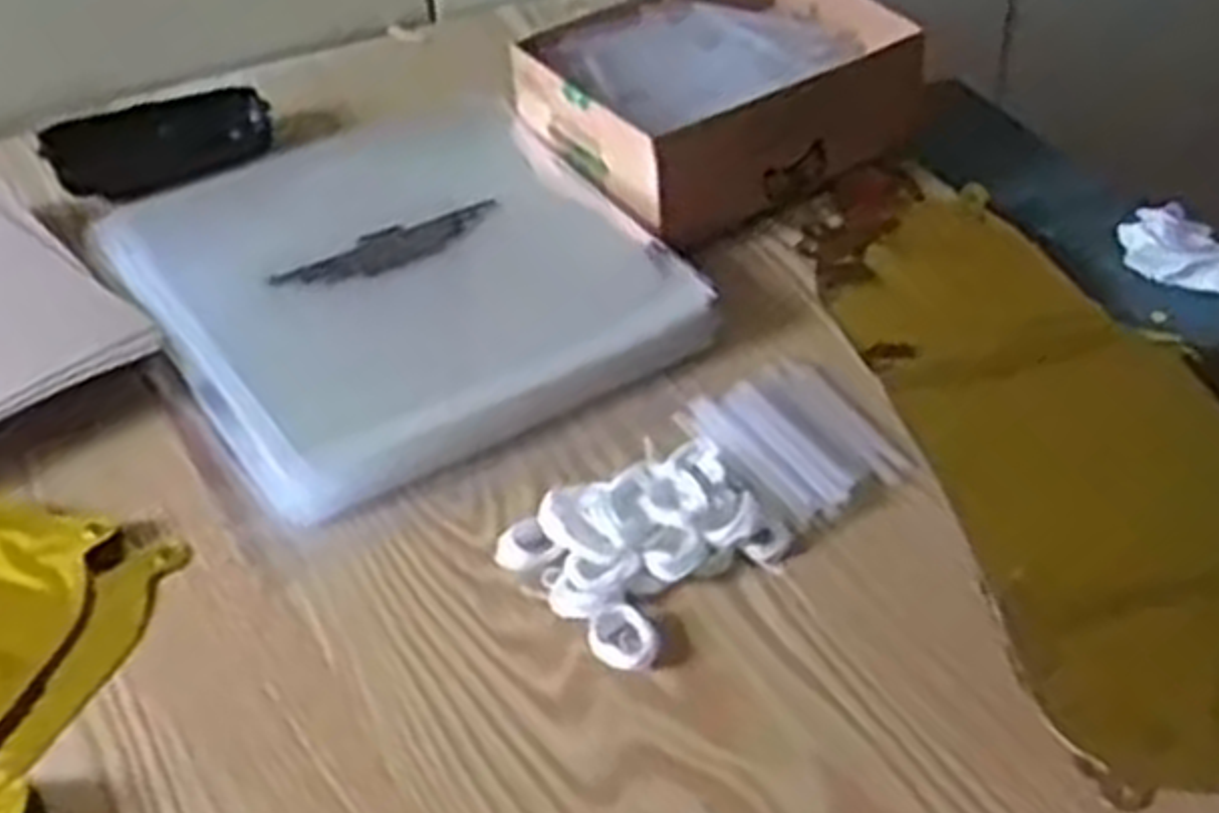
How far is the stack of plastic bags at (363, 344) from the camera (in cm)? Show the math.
Opposite edges: (238, 472), (694, 264)
True size: about 23.4 cm
Apparent size = sqrt((694 - 238)^2 + (472 - 264)^2) = 501 px
Focal length: about 1520 px
Depth = focal length * true size / apparent size = 1520 * 23.4 / 501 = 71.0 cm
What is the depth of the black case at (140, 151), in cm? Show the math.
Opposite edges: (52, 169), (273, 119)
True size: about 11.7 cm
Apparent size = sqrt((273 - 52)^2 + (169 - 119)^2) = 227 px
Depth = focal length * true size / apparent size = 1520 * 11.7 / 227 = 78.3 cm
